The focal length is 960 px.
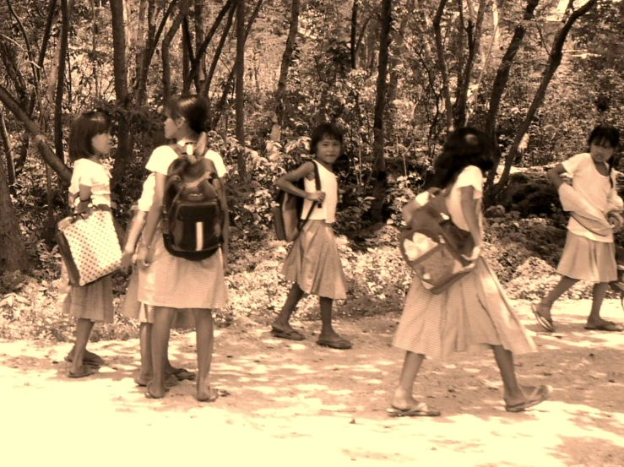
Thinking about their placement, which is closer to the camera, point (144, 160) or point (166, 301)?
point (166, 301)

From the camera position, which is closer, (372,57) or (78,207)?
(78,207)

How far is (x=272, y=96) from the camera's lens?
1909cm

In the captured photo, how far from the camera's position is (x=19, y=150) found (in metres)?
16.3

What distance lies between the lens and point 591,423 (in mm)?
5824

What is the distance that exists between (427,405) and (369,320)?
3.11 metres

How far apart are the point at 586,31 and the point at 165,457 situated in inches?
493

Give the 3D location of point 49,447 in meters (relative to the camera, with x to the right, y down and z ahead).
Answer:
(-1.37, 1.11, 5.00)

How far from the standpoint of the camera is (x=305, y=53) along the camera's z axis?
18422 mm

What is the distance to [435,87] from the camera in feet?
58.8

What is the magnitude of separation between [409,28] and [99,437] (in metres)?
13.7

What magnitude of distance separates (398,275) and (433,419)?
4.87 metres

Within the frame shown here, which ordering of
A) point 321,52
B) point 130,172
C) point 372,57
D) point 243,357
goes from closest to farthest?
point 243,357, point 130,172, point 321,52, point 372,57

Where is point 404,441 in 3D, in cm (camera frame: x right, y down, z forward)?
(51, 115, 531)

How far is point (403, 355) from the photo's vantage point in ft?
25.2

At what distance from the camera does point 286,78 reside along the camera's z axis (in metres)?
15.7

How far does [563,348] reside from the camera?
7.98 metres

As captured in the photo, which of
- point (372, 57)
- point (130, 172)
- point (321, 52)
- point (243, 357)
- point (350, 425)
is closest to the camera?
point (350, 425)

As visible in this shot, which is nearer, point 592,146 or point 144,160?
point 592,146

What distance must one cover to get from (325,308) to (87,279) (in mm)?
2139

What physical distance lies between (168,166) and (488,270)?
2064mm

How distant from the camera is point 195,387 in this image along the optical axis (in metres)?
6.46

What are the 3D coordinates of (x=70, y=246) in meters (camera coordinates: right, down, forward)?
(-1.65, 0.09, 6.54)
